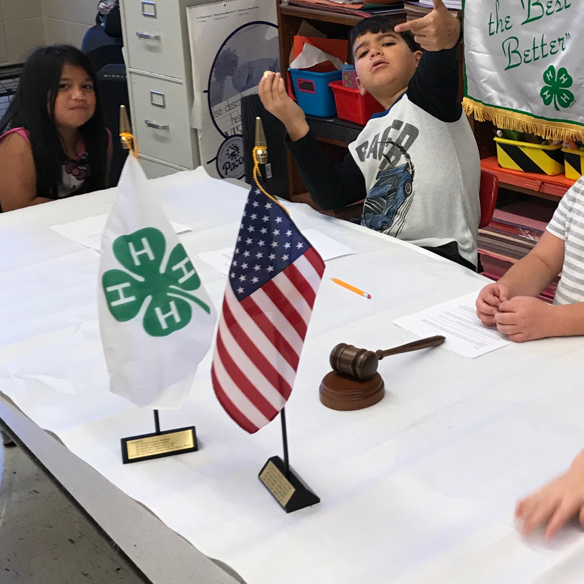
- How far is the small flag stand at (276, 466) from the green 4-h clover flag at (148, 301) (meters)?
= 0.3
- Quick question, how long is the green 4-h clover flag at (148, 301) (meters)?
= 0.3
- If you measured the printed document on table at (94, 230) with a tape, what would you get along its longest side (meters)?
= 0.3
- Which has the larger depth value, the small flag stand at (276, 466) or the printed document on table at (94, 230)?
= printed document on table
